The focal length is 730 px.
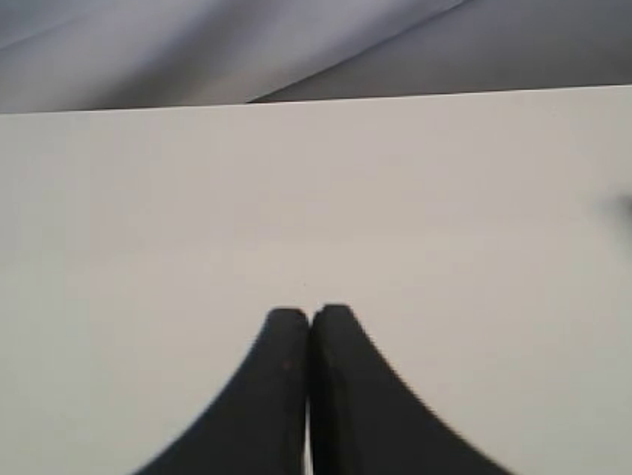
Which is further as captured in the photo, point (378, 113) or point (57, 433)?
point (378, 113)

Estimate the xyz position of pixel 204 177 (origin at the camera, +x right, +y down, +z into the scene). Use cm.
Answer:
(-8.6, -4.6, 56.3)

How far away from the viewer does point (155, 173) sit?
1.875ft

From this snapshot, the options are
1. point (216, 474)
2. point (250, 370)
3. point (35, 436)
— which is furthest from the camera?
point (35, 436)

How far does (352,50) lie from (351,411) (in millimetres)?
876

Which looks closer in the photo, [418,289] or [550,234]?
[418,289]

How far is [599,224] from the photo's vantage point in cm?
48.9

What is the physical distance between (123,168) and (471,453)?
0.537 metres

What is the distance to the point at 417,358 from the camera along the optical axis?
0.393 m

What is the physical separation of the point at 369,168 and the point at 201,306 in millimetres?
191

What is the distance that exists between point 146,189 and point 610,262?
1.068 feet

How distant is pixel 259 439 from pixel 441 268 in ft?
1.268

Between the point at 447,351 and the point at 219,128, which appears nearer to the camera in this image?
the point at 447,351

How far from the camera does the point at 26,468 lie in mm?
347

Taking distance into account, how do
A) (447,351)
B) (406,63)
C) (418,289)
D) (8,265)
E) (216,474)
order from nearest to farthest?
(216,474) < (447,351) < (418,289) < (8,265) < (406,63)

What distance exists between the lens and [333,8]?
0.886 meters

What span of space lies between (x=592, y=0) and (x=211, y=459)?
0.948 metres

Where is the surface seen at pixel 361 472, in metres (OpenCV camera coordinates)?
(0.004, 0.022, 0.071)

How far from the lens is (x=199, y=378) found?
38.9 cm

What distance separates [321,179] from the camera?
55.3cm

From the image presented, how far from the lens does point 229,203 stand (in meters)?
0.531

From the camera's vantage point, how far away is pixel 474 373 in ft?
1.258

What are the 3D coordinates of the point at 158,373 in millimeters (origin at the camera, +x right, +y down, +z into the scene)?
(-83, 72, 393)
